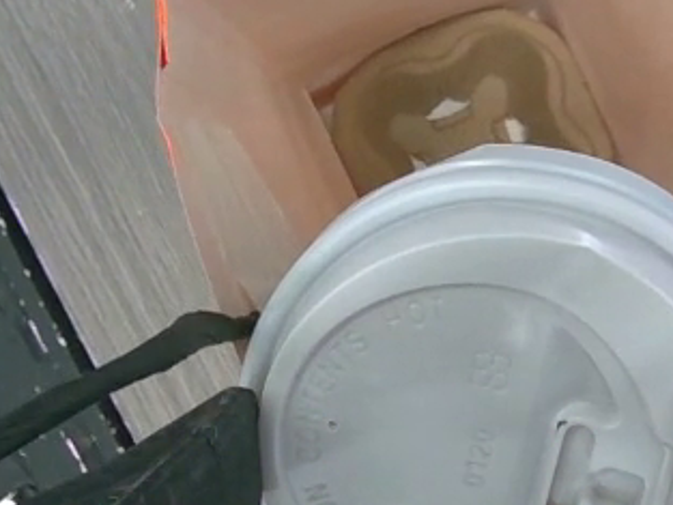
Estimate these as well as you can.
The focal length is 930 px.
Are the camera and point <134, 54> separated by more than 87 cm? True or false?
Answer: false
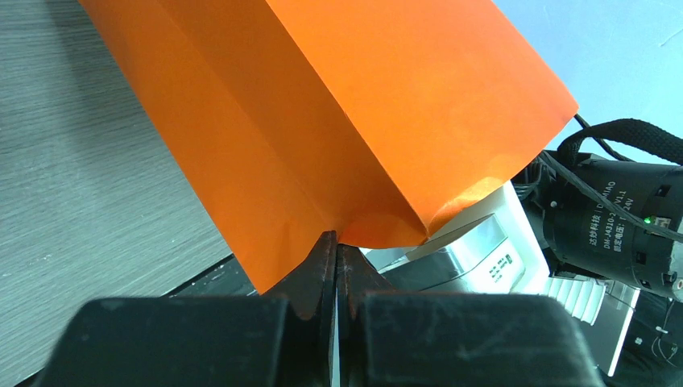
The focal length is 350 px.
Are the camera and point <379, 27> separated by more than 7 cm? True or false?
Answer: true
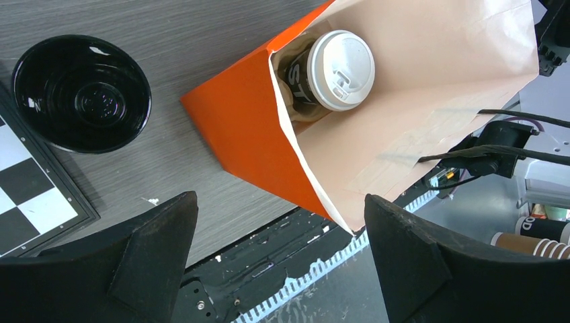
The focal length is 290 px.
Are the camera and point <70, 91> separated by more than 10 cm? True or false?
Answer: true
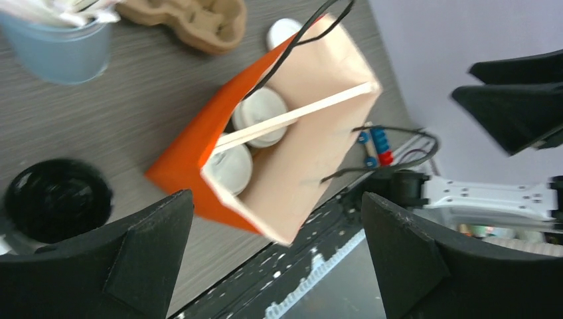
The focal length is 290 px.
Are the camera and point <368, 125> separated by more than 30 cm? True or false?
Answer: true
